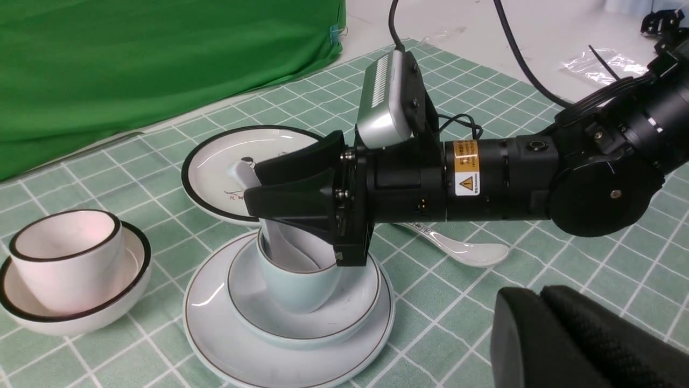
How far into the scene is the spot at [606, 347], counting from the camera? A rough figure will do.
around 9 centimeters
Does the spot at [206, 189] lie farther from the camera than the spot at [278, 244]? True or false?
true
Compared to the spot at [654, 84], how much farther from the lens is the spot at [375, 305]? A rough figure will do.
around 10 centimeters
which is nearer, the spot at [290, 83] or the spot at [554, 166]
the spot at [554, 166]
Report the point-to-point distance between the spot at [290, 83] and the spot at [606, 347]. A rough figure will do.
around 74 centimeters
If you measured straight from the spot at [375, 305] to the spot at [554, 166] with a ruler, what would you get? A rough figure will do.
around 17 centimeters
